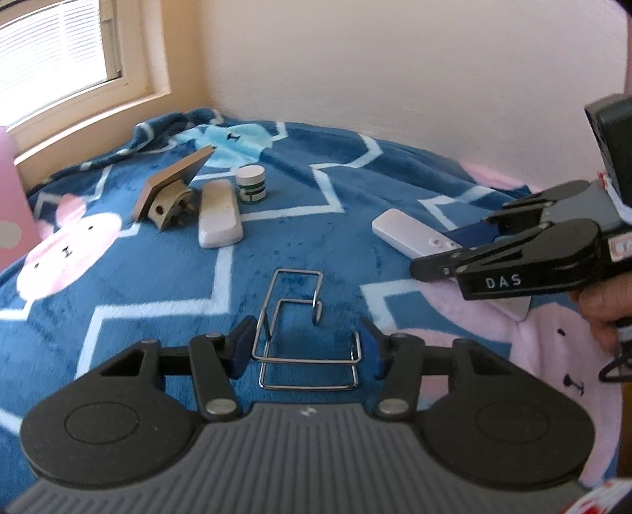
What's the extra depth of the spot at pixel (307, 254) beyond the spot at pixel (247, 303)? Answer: 3.8 centimetres
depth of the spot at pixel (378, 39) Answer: 29.4 centimetres
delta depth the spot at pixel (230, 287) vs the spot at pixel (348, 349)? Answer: 4.2 centimetres
